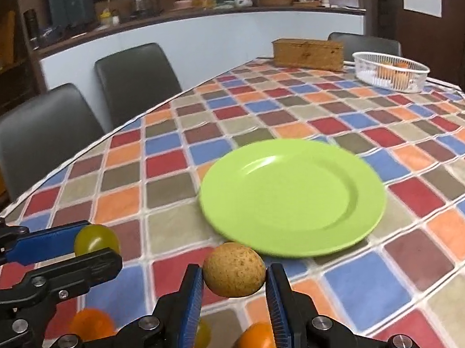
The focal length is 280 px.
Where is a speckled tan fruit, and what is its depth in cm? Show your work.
Location: (234, 271)
Endpoints: (234, 242), (234, 297)
Span in pixels = 297 - 242 = 55 px
Actual span ~ 2.4 cm
Distance = focal length * actual span / span in pixels = 280 * 2.4 / 55 = 12.2 cm
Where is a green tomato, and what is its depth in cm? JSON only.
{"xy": [95, 237], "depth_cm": 13.4}
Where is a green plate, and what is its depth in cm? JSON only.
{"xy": [291, 198], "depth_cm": 31.8}
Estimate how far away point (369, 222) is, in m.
0.26
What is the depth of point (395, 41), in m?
0.97
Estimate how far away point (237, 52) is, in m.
1.81
